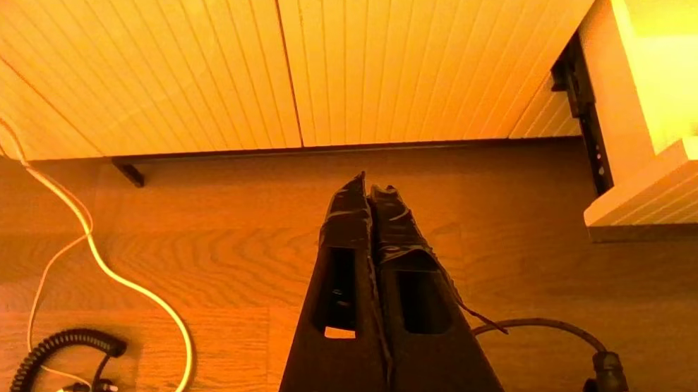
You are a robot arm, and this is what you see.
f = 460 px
further back: pixel (109, 5) or pixel (526, 335):
pixel (526, 335)
more distant: pixel (605, 340) or pixel (36, 51):
pixel (605, 340)
measured distance pixel (87, 58) to pixel (109, 5):
3.6 inches
line length pixel (36, 51) to pixel (526, 335):
30.3 inches
depth gap pixel (283, 140) vs pixel (87, 58):
7.2 inches
pixel (565, 22) range from camera:
19.7 inches
